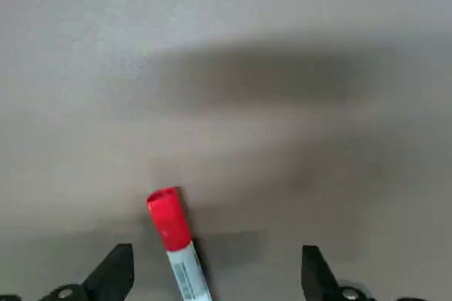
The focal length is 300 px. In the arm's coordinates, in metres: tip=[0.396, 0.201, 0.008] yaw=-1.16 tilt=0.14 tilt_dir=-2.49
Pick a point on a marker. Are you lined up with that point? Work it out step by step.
Marker: pixel (164, 202)
Where the gripper would land: (219, 237)
Gap right in the image: about -0.026 m
Gap up in the image: about 0.028 m
Image right, in the arm's axes = (cos(yaw), sin(yaw)) = (cos(-1.16), sin(-1.16)) = (0.399, -0.917)
Image up, in the arm's axes = (-sin(yaw), cos(yaw)) = (0.917, 0.399)
Move = gap right * image right + gap up * image up = -0.026 * (0.399, -0.917) + 0.028 * (0.917, 0.399) = (0.015, 0.035) m
Target = tip + move = (0.396, 0.201) + (0.015, 0.035) = (0.411, 0.236) m
Length of the move = sqrt(0.015^2 + 0.035^2) = 0.038 m
Lined up (within 0.02 m)? 0.038 >= 0.02, so no
